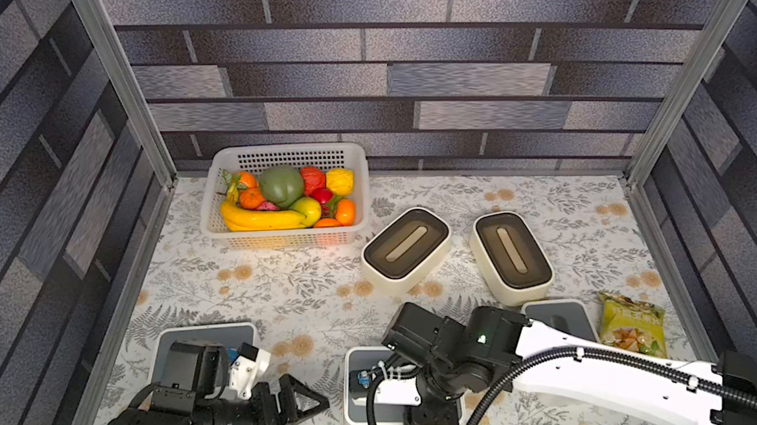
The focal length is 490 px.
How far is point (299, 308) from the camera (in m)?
0.999
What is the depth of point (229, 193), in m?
1.086
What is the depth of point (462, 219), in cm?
114.9
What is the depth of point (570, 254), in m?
1.084
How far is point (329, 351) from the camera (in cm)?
93.9
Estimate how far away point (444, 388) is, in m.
0.601
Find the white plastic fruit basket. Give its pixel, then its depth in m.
(258, 194), 1.097 m
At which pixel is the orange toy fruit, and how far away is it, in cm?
(345, 211), 108.5 cm
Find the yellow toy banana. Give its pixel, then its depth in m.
(237, 219), 1.020 m
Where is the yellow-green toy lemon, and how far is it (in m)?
(308, 205), 1.061 m
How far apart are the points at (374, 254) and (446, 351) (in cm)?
48.4
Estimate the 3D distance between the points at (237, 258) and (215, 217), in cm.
10.0
